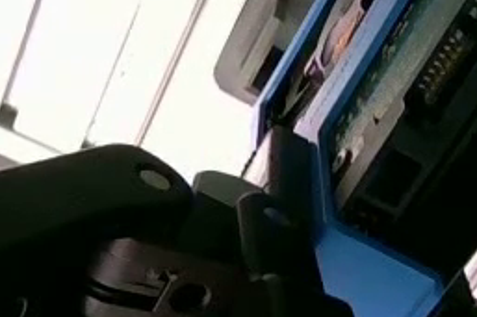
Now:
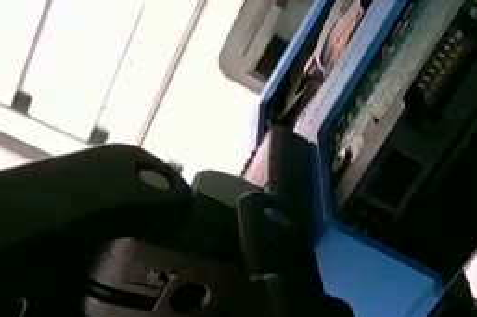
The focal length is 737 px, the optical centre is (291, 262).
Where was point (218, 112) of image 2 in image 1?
[213, 127]
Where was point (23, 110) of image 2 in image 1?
[8, 125]
